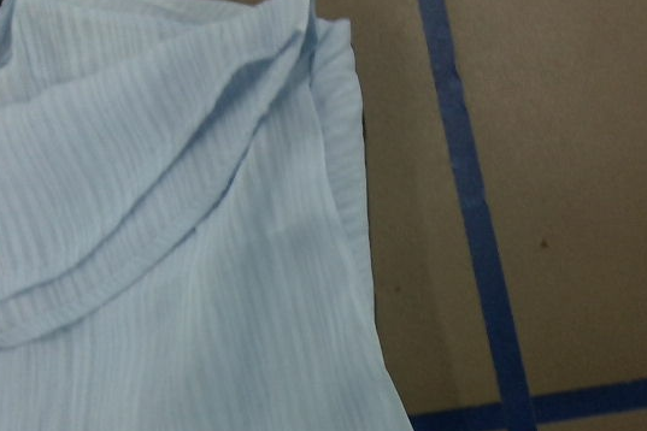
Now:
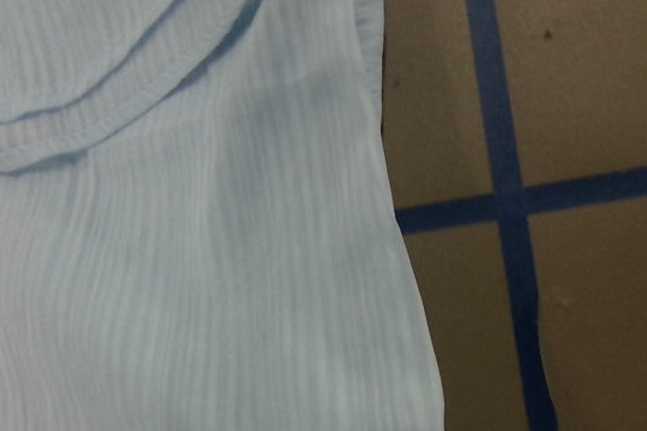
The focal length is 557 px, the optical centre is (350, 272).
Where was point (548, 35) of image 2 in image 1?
[544, 244]
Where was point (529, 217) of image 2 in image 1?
[538, 426]
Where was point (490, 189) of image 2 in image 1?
[498, 398]
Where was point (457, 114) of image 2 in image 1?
[459, 320]
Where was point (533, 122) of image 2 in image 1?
[535, 330]
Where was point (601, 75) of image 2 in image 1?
[600, 284]
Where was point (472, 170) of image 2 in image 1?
[478, 377]
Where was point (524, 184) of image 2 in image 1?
[531, 393]
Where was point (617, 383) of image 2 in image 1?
out of view
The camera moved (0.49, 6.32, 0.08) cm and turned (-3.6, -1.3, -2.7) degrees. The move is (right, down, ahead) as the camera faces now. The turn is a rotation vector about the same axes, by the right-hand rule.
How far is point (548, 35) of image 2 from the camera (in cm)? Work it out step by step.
Same point in image 1: (544, 244)
Lens distortion: small
With the camera's turn undone = (544, 244) rotated by (3.6, 1.3, 2.7) degrees = (561, 218)
Parallax in y = 218 - 35 = 183 px
Pixels from centre = 218 - 272 = -54 px
Depth = (focal length * move down - pixels from centre * move ahead) / parallax = (557 * 6.32 - (-54) * 0.08) / 183 = (3520.24 - (-4.32)) / 183 = 3524.56 / 183 = 19.3 cm
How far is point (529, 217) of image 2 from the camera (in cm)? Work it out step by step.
Same point in image 1: (538, 426)
Lens distortion: small
With the camera's turn undone = (538, 426) rotated by (3.6, 1.3, 2.7) degrees = (542, 399)
Parallax in y = 399 - 217 = 182 px
Pixels from centre = 399 - 272 = 127 px
Depth = (focal length * move down - pixels from centre * move ahead) / parallax = (557 * 6.32 - 127 * 0.08) / 182 = (3520.24 - 10.16) / 182 = 3510.08 / 182 = 19.3 cm
